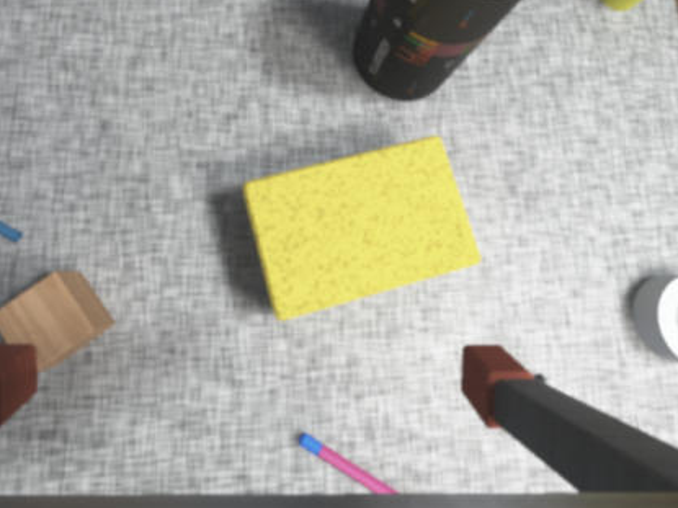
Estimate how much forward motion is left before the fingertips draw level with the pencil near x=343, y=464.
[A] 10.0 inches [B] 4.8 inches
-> B
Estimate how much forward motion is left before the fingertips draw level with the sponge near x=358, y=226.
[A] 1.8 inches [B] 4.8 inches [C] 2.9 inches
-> B
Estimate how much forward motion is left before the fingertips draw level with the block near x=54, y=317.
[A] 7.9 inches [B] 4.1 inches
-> B
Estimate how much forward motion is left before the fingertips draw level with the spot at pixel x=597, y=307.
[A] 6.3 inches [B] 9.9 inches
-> A
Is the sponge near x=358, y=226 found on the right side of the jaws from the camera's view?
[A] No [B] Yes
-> B
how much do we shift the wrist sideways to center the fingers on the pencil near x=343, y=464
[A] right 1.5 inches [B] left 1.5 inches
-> A
